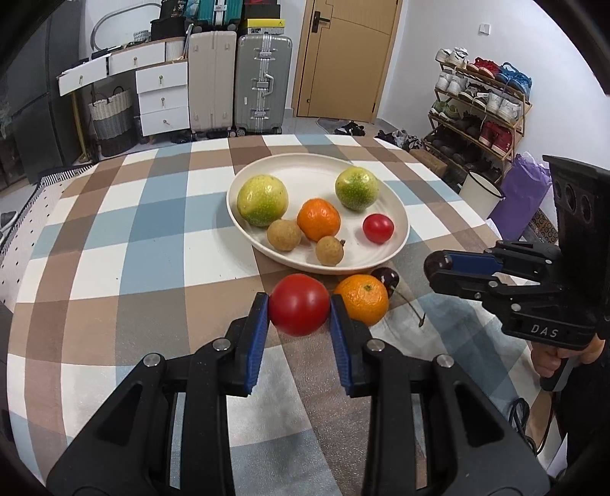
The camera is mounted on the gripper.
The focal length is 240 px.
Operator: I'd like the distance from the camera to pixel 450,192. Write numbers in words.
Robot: forty-five centimetres
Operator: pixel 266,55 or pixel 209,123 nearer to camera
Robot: pixel 266,55
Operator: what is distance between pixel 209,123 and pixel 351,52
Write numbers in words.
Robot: one hundred eighty-four centimetres
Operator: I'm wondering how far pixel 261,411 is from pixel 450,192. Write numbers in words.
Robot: fifty-four centimetres
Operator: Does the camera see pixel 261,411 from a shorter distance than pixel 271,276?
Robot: yes
